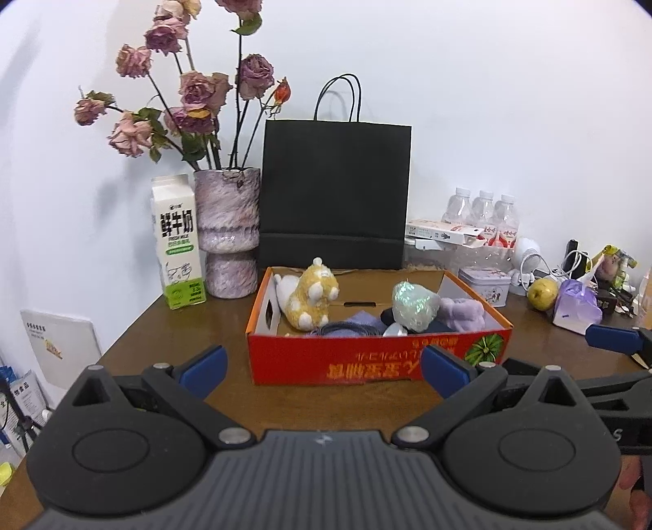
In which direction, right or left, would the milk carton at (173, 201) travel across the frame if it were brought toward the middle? right
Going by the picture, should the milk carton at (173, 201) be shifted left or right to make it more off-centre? left
